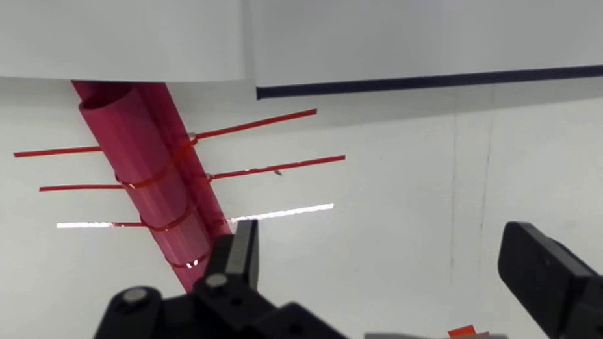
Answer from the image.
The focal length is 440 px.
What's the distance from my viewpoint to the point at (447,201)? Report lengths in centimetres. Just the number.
25.6
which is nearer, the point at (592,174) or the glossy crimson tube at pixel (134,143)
glossy crimson tube at pixel (134,143)
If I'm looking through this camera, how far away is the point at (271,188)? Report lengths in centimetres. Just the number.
25.3
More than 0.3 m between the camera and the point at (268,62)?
no
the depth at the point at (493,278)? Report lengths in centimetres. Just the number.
29.4
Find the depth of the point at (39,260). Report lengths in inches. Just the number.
11.5
